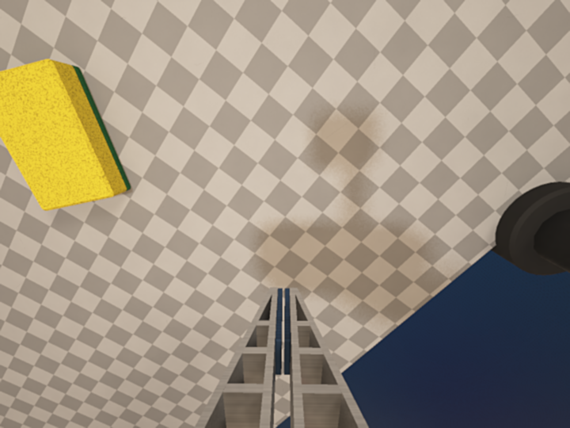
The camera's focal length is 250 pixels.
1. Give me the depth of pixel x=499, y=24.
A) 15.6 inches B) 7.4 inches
B)
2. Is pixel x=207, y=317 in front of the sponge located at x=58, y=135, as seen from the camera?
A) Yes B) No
B)
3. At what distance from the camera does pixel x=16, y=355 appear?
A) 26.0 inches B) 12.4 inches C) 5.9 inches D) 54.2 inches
B)
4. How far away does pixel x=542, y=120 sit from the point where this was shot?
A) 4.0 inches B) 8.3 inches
B)
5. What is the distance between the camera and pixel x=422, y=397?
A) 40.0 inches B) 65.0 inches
B)
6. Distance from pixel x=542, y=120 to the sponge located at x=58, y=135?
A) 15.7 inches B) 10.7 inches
A)
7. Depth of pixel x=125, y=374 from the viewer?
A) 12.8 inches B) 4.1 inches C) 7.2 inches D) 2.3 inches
A)
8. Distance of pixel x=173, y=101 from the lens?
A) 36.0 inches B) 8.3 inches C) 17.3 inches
B)
